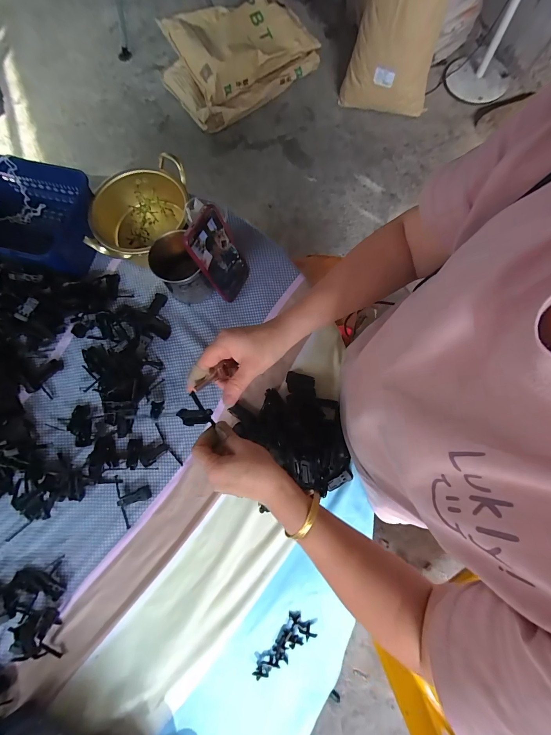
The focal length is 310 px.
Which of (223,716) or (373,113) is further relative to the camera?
(373,113)

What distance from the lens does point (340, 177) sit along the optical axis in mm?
1613

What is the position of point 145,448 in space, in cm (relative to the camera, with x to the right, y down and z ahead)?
(-22.0, 13.6, 51.9)

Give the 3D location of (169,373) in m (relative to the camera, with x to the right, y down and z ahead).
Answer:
(-0.187, 0.011, 0.543)

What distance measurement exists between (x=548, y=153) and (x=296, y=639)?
60.1cm

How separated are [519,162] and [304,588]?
1.806 ft

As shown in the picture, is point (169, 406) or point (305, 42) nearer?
point (169, 406)

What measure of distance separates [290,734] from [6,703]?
1.312 feet

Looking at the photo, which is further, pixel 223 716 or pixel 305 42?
pixel 305 42

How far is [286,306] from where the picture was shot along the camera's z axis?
0.567 m

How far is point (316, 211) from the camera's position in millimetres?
1589

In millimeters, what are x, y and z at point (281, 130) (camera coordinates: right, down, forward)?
(34, -1403, 1819)

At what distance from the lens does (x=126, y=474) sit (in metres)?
0.504

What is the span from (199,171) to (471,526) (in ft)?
5.846

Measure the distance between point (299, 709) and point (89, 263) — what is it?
80.2cm

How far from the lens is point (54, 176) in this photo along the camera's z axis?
558 mm

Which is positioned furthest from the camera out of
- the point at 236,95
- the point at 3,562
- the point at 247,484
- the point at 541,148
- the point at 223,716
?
the point at 236,95

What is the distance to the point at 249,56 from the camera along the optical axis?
1.624 meters

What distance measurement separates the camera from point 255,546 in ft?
1.561

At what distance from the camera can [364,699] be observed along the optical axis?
1.143 metres

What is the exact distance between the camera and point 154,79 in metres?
1.868

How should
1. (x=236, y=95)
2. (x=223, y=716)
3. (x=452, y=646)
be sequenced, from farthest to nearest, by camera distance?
(x=236, y=95)
(x=223, y=716)
(x=452, y=646)

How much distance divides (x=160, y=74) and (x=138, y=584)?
2545 mm
